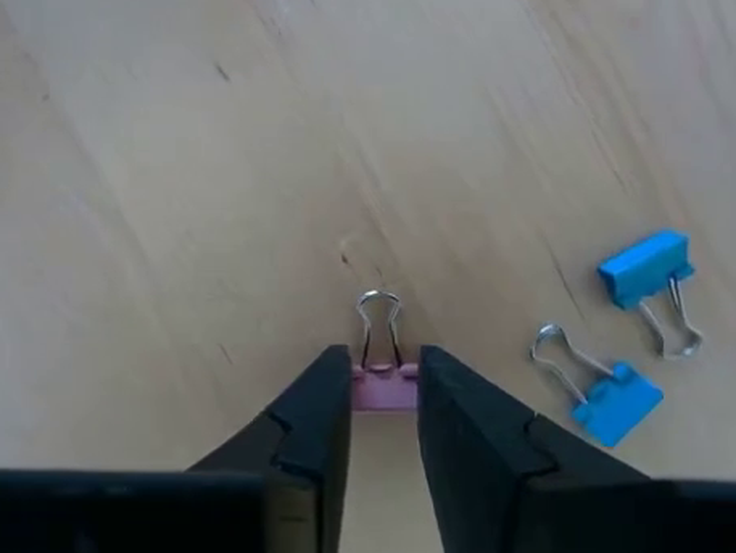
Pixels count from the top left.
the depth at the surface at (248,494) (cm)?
3.3 centimetres.
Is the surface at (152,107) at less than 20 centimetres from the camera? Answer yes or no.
Yes.
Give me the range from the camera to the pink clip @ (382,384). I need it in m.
0.108 metres.
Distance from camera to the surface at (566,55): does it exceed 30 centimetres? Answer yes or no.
No.
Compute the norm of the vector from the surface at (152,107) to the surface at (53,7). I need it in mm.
29 millimetres.
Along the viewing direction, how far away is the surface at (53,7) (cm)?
10.1 centimetres.
